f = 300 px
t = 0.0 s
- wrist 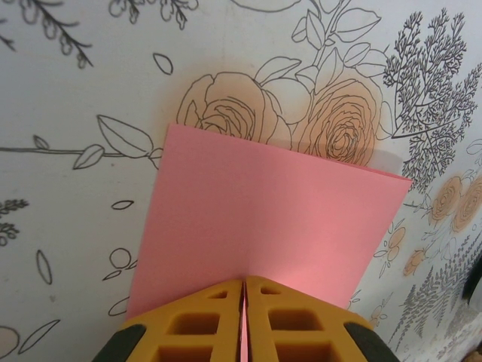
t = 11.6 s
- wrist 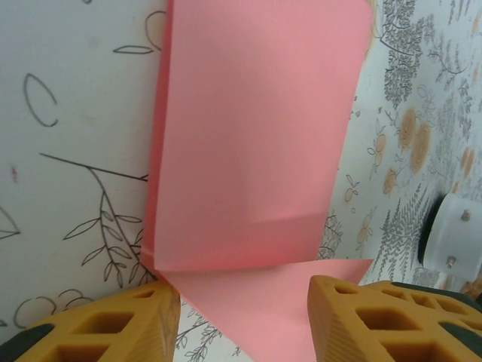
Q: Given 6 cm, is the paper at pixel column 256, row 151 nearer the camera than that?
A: no
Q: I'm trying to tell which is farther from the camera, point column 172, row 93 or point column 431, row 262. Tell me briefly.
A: point column 431, row 262
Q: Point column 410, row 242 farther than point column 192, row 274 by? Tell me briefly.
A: About 18.3 cm further away.
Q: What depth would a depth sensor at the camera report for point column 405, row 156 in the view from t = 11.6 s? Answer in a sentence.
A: I'd say 21.7 cm.
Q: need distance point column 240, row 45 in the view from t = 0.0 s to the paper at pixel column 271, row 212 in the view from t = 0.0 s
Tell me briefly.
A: Close to 4.4 cm.
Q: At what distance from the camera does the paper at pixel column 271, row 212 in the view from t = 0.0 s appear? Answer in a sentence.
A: I'd estimate 8.3 cm.
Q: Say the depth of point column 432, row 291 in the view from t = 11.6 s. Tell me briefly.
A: Approximately 13.7 cm.
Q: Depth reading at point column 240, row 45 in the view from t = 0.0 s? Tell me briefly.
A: Depth: 6.4 cm.
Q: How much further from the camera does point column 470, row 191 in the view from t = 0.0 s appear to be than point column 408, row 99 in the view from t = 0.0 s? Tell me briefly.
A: Around 6.9 cm, I think.
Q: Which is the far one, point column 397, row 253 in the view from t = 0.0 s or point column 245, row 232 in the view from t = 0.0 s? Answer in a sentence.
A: Point column 397, row 253 in the view from t = 0.0 s sits farther back.
